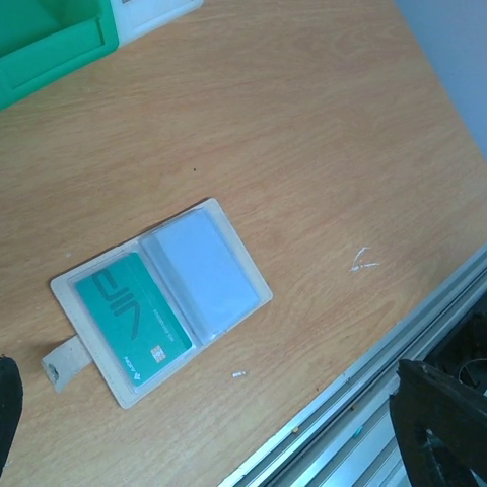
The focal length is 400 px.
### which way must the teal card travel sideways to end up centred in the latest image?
right

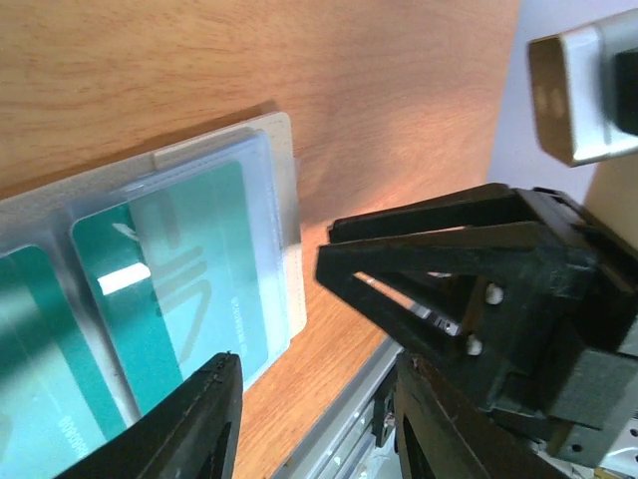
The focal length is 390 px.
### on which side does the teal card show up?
left

